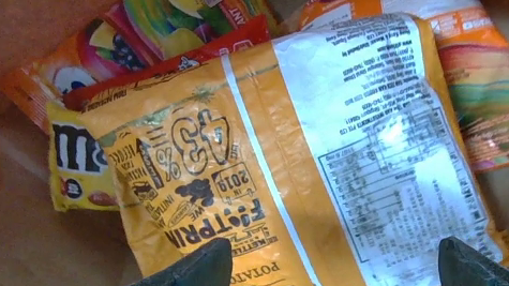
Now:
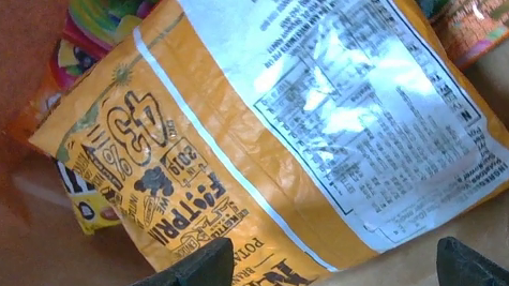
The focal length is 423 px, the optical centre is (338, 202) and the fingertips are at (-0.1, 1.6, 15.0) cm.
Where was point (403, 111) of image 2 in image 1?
[432, 198]
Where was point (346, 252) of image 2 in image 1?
out of view
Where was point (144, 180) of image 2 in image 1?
[189, 187]
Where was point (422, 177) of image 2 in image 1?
[430, 249]
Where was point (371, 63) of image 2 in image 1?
[420, 157]
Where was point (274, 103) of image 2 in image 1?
[335, 161]
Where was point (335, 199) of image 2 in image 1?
[357, 248]
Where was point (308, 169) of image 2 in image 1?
[341, 219]
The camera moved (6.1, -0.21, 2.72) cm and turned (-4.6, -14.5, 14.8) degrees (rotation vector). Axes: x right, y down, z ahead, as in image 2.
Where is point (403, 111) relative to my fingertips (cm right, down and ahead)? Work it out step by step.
In image 1: (432, 198)
Lens distortion: small
Without the rotation = (432, 198) rotated by (4.6, 14.5, -14.8) degrees = (544, 121)
Shift in x = 544 - 403 = 141 px
Pixels from centre = 544 - 338 = 206 px
Depth = (focal length * move right - pixels from centre * move ahead) / shift = (423 * 6.1 - 206 * 2.72) / 141 = (2580.3 - 560.32) / 141 = 2019.98 / 141 = 14.3 cm
Right of the camera = (x - centre x) * depth / focal length = (403 - 338) * 14.3 / 423 = 2.2 cm
Down from the camera = (y - centre y) * depth / focal length = (111 - 202) * 14.3 / 423 = -3.1 cm
Offset = (right, down, depth) - fingertips = (2.2, -3.1, 14.3) - (-0.1, 1.6, 15.0) = (2.3, -4.7, -0.7) cm
Between the fingers? no
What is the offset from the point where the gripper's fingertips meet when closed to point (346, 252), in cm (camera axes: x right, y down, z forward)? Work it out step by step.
In image 1: out of view, so can't triangulate
Depth by eye: about 16.8 cm
Right of the camera = (x - centre x) * depth / focal length = (346 - 338) * 16.8 / 423 = 0.3 cm
Down from the camera = (y - centre y) * depth / focal length = (252 - 202) * 16.8 / 423 = 2.0 cm
Offset = (right, down, depth) - fingertips = (0.3, 2.0, 16.8) - (-0.1, 1.6, 15.0) = (0.4, 0.4, 1.8) cm
Between the fingers? maybe
